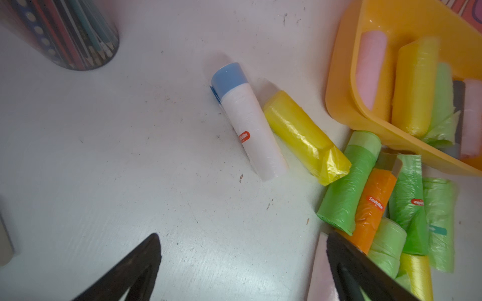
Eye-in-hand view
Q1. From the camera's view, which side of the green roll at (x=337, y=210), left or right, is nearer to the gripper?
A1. left

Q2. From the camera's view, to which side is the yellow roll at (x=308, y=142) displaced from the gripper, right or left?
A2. right

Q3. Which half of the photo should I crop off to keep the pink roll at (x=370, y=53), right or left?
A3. left

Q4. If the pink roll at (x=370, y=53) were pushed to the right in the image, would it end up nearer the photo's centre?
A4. no

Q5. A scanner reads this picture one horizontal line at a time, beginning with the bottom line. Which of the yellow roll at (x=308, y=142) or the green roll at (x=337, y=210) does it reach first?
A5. the green roll

